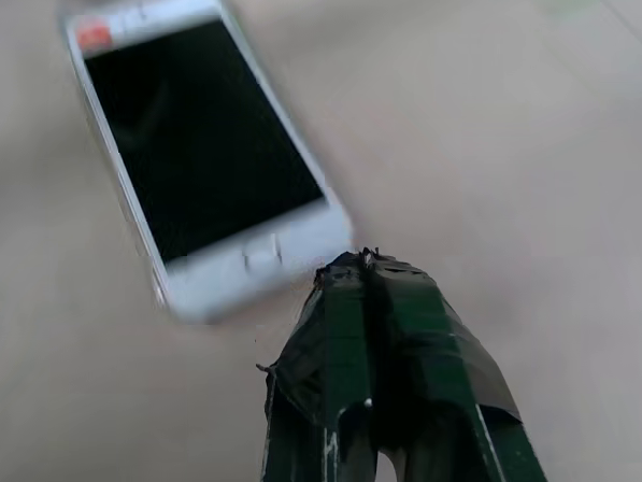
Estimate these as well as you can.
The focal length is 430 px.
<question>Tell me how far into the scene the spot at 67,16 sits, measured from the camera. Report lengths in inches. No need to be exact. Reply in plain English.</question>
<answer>Maybe 6 in.</answer>
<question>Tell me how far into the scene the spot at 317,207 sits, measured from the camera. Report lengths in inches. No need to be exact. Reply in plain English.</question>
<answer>Maybe 5 in.</answer>
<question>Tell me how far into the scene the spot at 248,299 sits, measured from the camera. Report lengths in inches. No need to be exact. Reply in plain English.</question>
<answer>Maybe 5 in.</answer>
